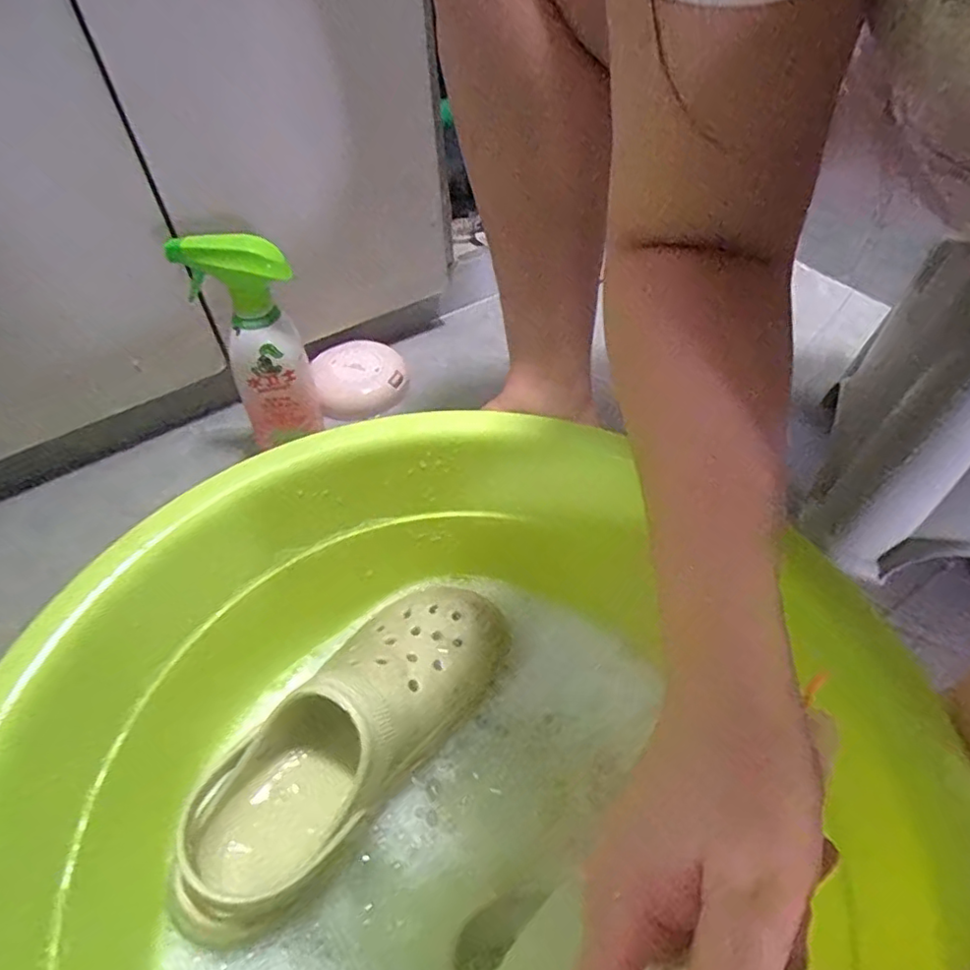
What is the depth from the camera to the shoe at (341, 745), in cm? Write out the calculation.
Edges: (480, 594), (174, 924)
True span across the line of sight ≈ 29.4 cm
Span in pixels = √((480 - 174)² + (924 - 594)²) = 450 px
Focal length ≈ 610 px
Depth = focal length · true span / span in pixels = 610 · 29.4 / 450 = 39.9 cm
